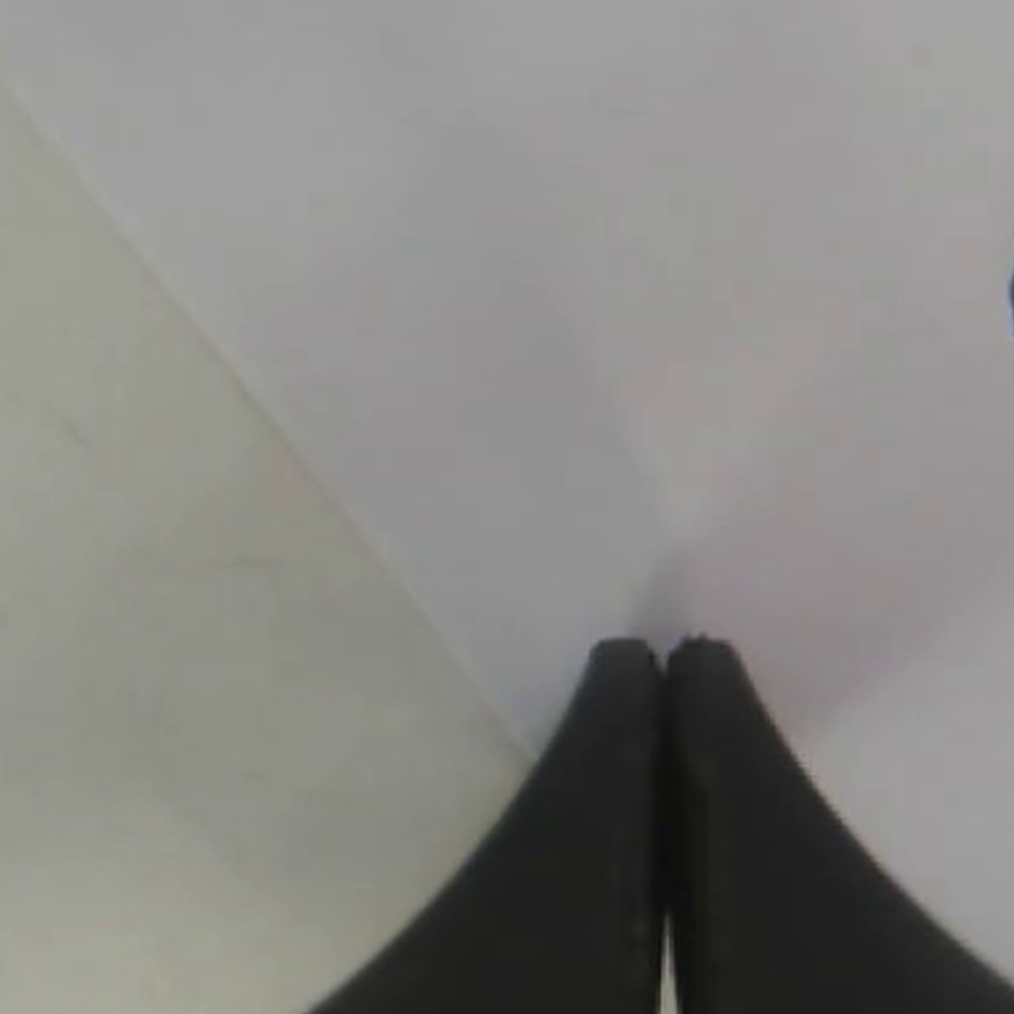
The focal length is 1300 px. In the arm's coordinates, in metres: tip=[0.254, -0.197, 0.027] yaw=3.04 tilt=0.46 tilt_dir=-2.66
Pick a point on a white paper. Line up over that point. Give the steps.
White paper: at (585, 157)
Spot straight below the gripper: (625, 705)
Offset right in the image ≈ -0.004 m
Offset up in the image ≈ 0.053 m
Image right, in the arm's axes = (cos(yaw), sin(yaw)) = (cos(3.04), sin(3.04)) = (-0.995, 0.101)
Image up, in the arm's axes = (-sin(yaw), cos(yaw)) = (-0.101, -0.995)
Move = offset right × image right + offset up × image up = -0.004 × (-0.995, 0.101) + 0.053 × (-0.101, -0.995) = (-0.001, -0.053) m
New position = tip + move = (0.254, -0.197) + (-0.001, -0.053) = (0.253, -0.250) m
Length of the move = √((-0.001)² + (-0.053)²) = 0.053 m
Lined up before moving (within 0.02 m)? 0.053 ≥ 0.02, so no
